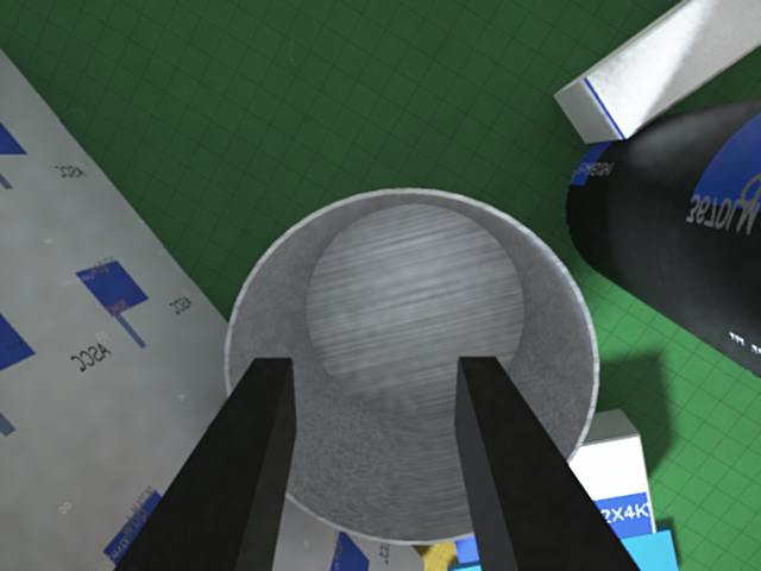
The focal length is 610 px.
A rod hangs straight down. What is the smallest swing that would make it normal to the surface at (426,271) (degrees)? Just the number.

0

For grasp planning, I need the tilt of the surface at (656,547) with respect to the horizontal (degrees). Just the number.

0

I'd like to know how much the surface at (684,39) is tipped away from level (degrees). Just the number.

0

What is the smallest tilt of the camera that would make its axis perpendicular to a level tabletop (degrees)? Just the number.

12

